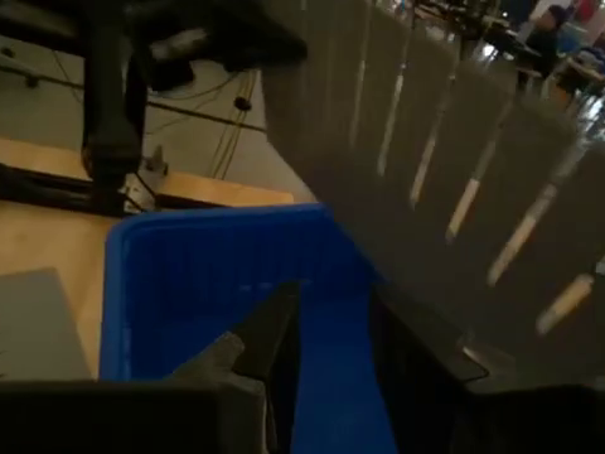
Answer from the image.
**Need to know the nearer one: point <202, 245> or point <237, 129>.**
point <202, 245>

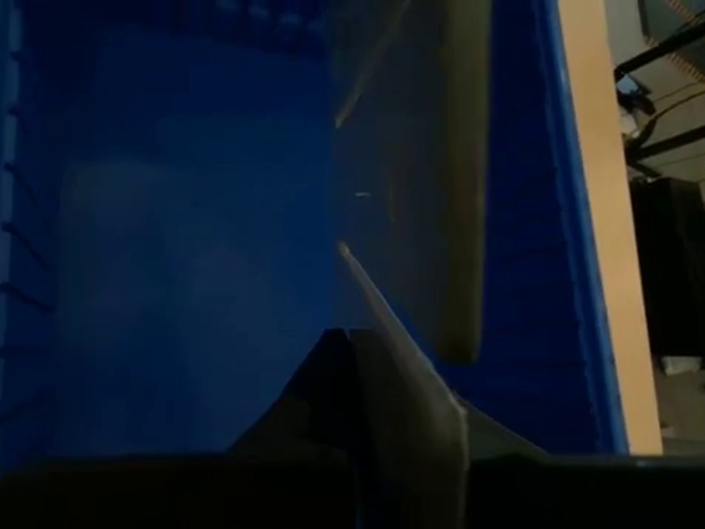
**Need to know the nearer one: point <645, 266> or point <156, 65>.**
point <156, 65>

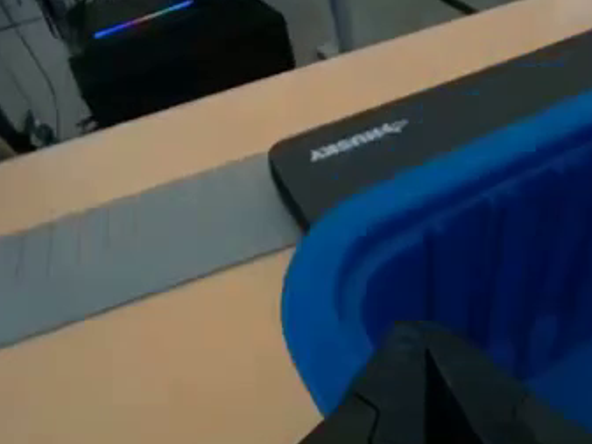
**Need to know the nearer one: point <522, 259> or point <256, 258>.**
point <522, 259>

